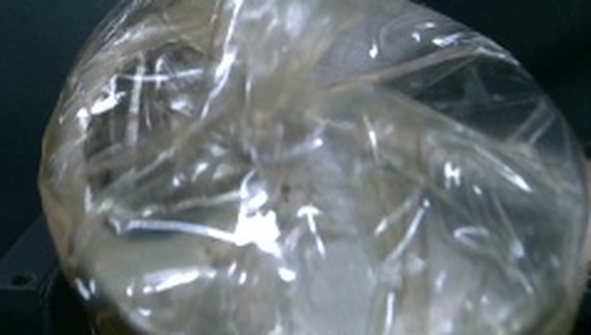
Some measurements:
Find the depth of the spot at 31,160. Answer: roughly 16.9 centimeters
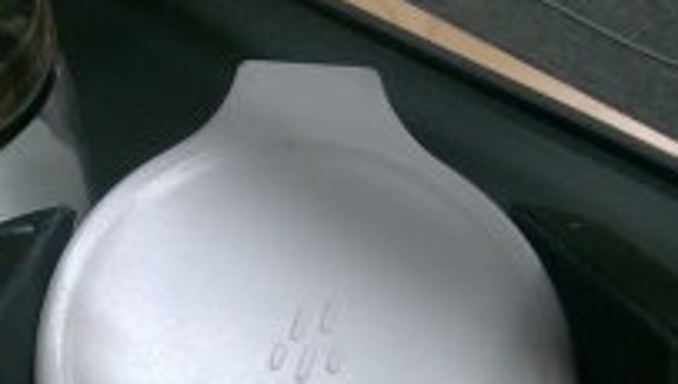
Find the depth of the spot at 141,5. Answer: roughly 28.0 centimeters
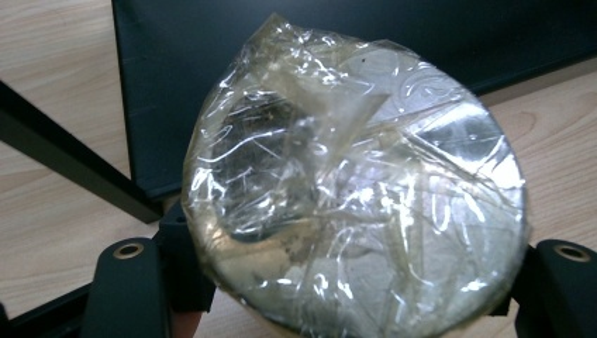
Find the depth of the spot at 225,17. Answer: roughly 22.3 centimeters
